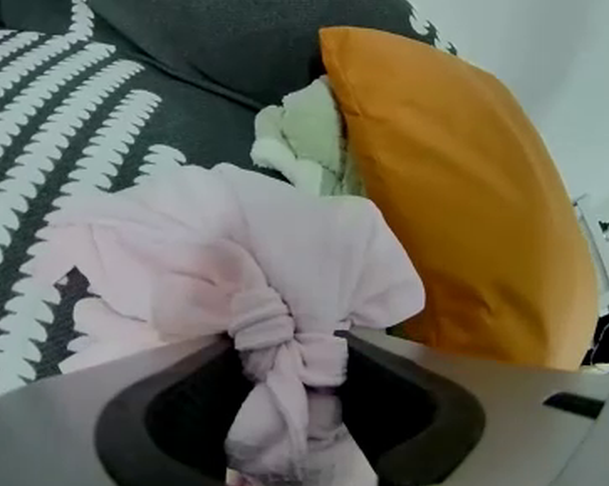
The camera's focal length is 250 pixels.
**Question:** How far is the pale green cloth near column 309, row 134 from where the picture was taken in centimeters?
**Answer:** Roughly 29.3 centimeters.

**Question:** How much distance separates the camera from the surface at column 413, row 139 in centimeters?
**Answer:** Roughly 21.4 centimeters.

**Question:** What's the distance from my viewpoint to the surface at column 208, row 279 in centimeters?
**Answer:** Roughly 9.6 centimeters.

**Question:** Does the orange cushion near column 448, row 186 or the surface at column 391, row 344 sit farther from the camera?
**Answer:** The orange cushion near column 448, row 186.

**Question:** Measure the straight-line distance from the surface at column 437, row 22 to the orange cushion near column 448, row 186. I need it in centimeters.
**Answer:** Roughly 38.2 centimeters.

